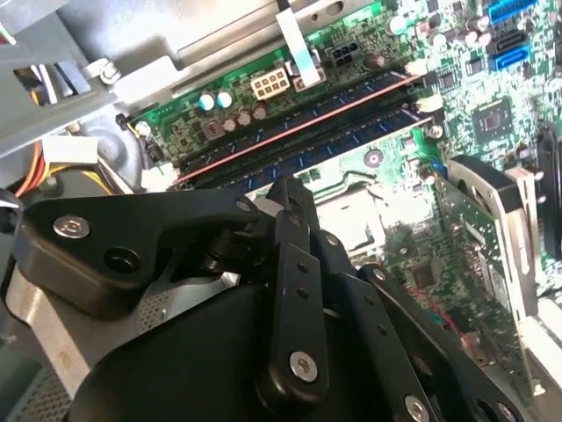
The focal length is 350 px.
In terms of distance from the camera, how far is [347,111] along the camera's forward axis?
0.19 metres

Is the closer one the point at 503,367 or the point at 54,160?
the point at 54,160

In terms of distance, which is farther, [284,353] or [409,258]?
[409,258]

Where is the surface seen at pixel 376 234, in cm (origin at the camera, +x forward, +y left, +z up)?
(23.5, -6.5, -1.6)

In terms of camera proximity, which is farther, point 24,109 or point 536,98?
point 536,98

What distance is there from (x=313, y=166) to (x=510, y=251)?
10.3 centimetres

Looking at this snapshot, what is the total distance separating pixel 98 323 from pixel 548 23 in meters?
0.24

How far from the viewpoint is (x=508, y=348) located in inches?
8.55

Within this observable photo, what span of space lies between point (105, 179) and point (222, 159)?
3.38 inches

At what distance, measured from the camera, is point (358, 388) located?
72 millimetres

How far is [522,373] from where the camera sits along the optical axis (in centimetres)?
21.5

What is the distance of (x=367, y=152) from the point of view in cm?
21.2

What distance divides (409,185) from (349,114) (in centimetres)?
6.6

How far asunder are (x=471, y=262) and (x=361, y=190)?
79 mm

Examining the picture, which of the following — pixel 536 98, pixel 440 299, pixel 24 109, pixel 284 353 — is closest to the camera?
pixel 284 353

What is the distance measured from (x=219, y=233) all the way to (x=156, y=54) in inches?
5.69

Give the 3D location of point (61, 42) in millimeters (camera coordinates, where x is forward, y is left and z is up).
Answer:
(173, 110, 84)

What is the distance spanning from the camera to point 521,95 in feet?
0.65

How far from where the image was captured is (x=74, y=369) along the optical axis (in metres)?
0.06

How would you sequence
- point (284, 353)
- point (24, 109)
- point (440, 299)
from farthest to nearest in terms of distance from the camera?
1. point (440, 299)
2. point (24, 109)
3. point (284, 353)

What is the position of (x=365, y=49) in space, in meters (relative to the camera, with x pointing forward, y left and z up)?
(0.185, -0.046, 0.086)

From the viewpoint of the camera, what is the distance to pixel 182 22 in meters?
0.19

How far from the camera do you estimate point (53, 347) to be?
0.06 m
